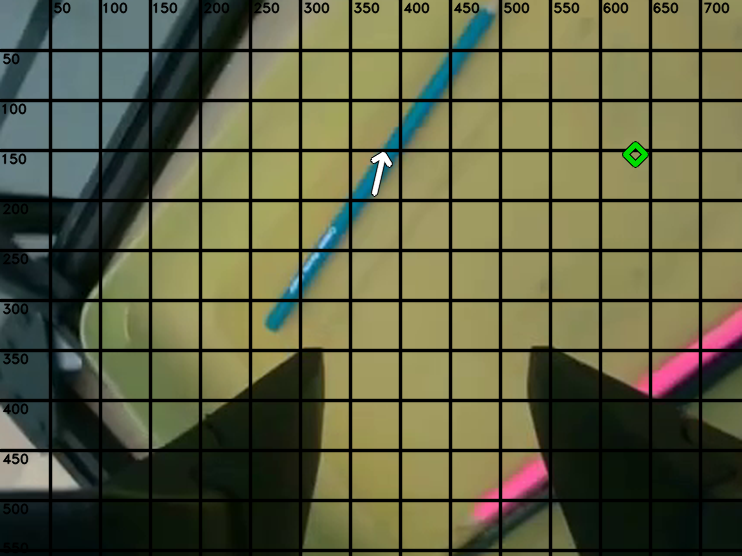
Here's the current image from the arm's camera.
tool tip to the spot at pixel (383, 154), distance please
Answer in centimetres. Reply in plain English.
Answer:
The spot at pixel (383, 154) lies roughly 14.7 centimeters from the fingertips.
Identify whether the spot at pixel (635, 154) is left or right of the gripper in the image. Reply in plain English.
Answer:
To center on the spot at pixel (635, 154), the arm must translate right.
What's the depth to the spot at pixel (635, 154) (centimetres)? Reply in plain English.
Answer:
Seen from the camera, the spot at pixel (635, 154) lies at a depth of 20.7 centimeters.
